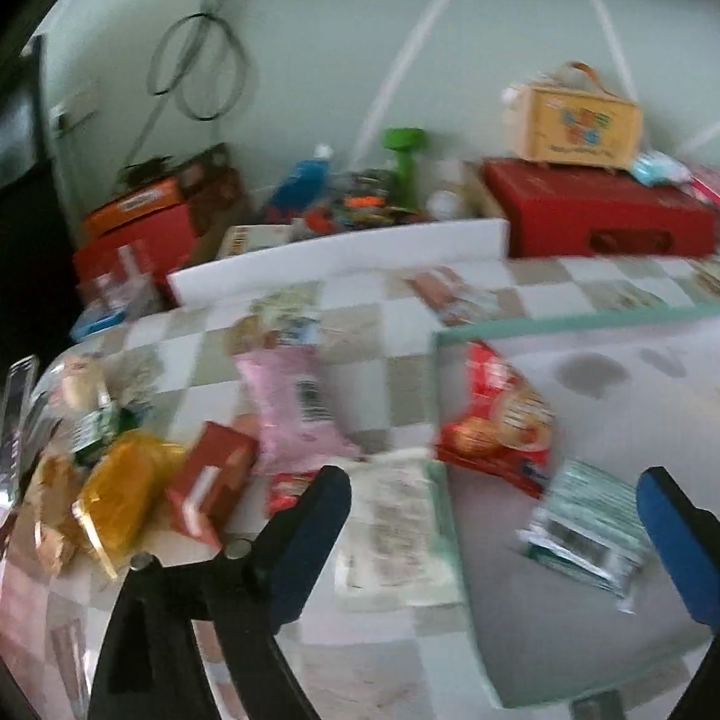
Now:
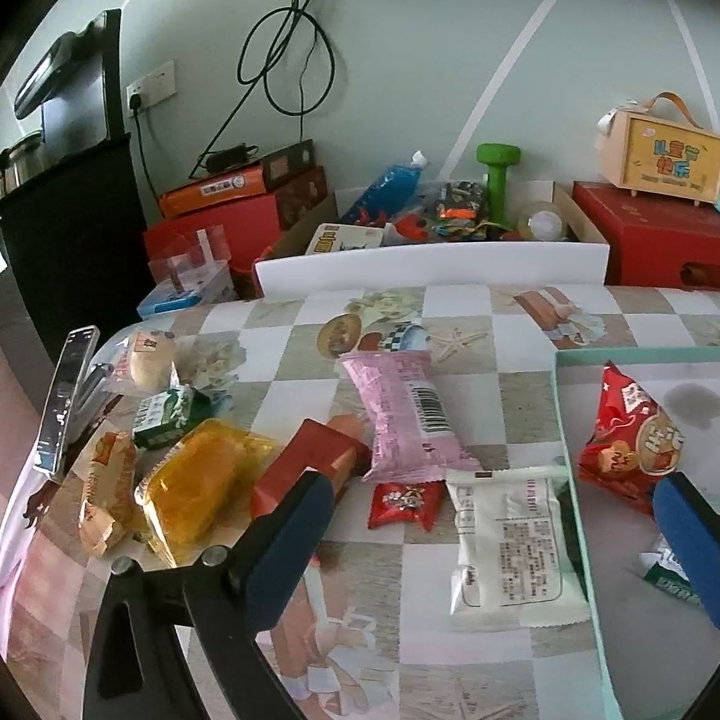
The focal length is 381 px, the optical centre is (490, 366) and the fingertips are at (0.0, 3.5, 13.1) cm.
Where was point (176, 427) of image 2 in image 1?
[106, 443]
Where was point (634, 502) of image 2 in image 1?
[507, 479]
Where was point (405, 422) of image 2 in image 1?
[288, 415]
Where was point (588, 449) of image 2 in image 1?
[446, 429]
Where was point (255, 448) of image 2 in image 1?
[169, 453]
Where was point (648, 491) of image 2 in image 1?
[523, 468]
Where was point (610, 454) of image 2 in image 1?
[465, 432]
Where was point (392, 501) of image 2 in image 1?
[280, 490]
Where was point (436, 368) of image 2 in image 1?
[325, 360]
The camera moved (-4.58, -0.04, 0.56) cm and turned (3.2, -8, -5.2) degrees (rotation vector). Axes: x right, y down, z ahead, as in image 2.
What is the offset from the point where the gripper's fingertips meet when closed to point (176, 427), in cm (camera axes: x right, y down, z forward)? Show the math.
Same point in image 1: (106, 443)
Lens distortion: too large to triangulate
Estimated depth ~ 21.0 cm
Right of the camera ~ -23.5 cm
Down from the camera ~ 4.5 cm
Offset = (right, down, depth) - fingertips = (-23.5, 4.5, 21.0) - (0.0, 3.5, 13.1) = (-23.5, 1.0, 7.9) cm
If I closed now, would that point be between the fingertips? no
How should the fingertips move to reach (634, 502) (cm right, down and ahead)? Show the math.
Same point in image 1: (507, 479)
Lens distortion: too large to triangulate
Estimated depth ~ 18.1 cm
Right of the camera ~ 7.5 cm
Down from the camera ~ 7.1 cm
Offset = (right, down, depth) - fingertips = (7.5, 7.1, 18.1) - (0.0, 3.5, 13.1) = (7.5, 3.6, 5.0) cm
If I closed now, would that point be between the fingertips? no
